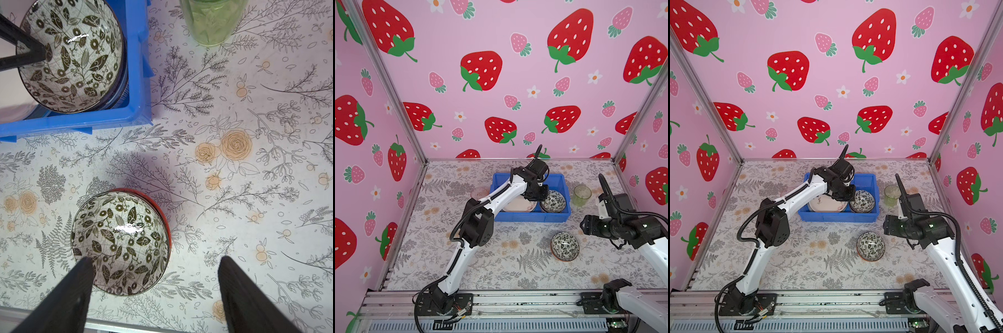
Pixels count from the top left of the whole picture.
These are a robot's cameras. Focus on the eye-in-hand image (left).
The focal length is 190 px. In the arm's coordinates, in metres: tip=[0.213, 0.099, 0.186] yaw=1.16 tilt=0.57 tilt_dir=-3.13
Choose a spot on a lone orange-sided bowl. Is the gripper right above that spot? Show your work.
Lone orange-sided bowl: at (120, 242)
Spot straight below the gripper: (185, 205)
Offset right in the image ≈ -0.086 m
Offset up in the image ≈ -0.045 m
Image right, in the arm's axes = (cos(yaw), sin(yaw)) = (cos(1.16), sin(1.16)) = (0.399, 0.917)
Image up, in the arm's axes = (-sin(yaw), cos(yaw)) = (-0.917, 0.399)
Move = offset right × image right + offset up × image up = -0.086 × (0.399, 0.917) + (-0.045) × (-0.917, 0.399) = (0.007, -0.097) m
Goal = tip + move = (0.213, 0.099) + (0.007, -0.097) = (0.220, 0.002) m
Length of the move = √(0.007² + (-0.097)²) = 0.097 m
Lined up (within 0.02 m)? 0.097 ≥ 0.02, so no
